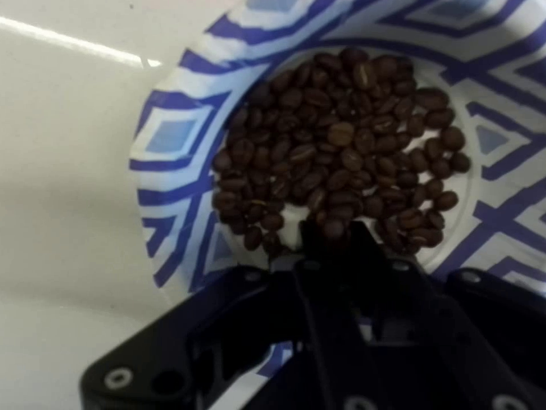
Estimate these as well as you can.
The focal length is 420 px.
Less than 400 mm between the lens and the spot at (108, 344)? Yes or no?
=> yes
Is the spot at (142, 326) in excess of 80 mm from the lens? Yes or no?
=> yes
what depth is the spot at (90, 32) at
=> Maybe 143 mm.
Based on this photo, what's the distance between the spot at (142, 326) and the spot at (108, 344)?
=> It's about 20 mm.
How far is the spot at (211, 80) located from the spot at (205, 63)?
=> About 5 mm.
Can you measure the spot at (94, 279) to the spot at (368, 132)?
=> The distance is about 131 mm.
Is the camera more than 300 mm away from the spot at (94, 279)? Yes or no?
=> no
the depth at the spot at (368, 132)?
=> 154 mm.
